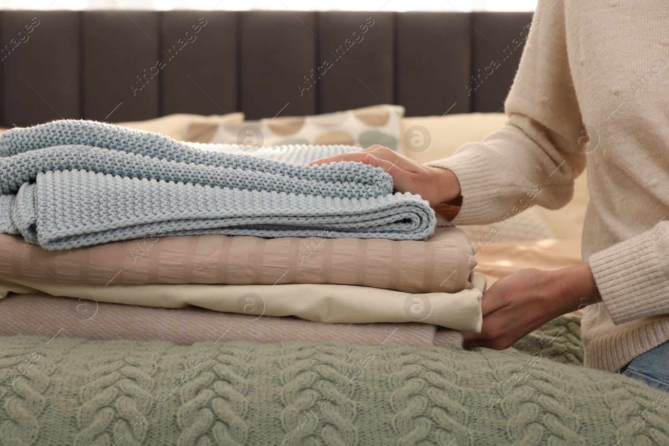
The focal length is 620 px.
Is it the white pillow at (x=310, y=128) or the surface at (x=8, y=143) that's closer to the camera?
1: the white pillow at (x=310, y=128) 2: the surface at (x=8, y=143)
2
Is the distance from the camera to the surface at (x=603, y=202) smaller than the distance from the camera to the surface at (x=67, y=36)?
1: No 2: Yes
2
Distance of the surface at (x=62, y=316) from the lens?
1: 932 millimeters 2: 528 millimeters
2
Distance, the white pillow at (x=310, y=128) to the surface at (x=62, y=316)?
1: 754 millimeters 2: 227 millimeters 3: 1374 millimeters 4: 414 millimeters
1
